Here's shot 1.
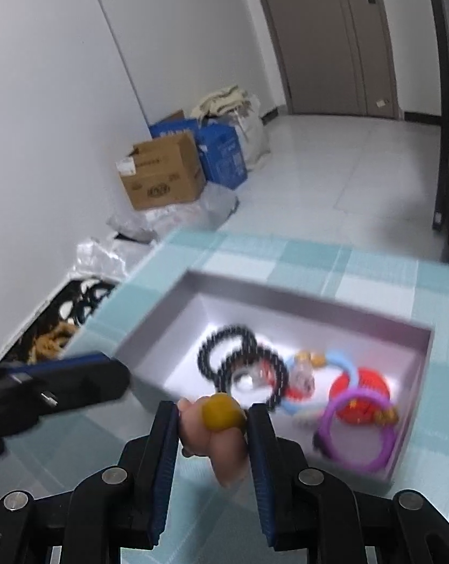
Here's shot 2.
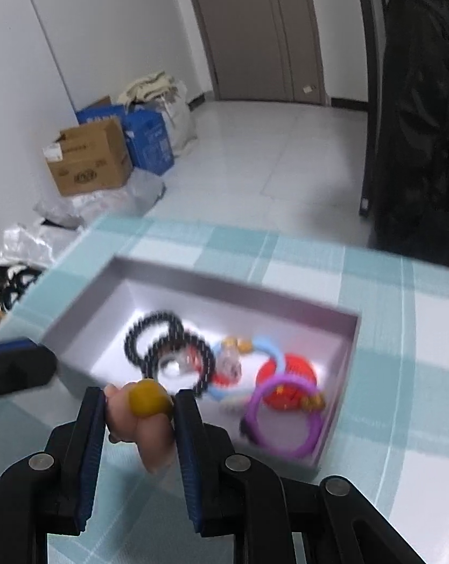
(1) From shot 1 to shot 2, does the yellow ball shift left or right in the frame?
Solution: left
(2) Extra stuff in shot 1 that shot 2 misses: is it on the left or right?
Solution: left
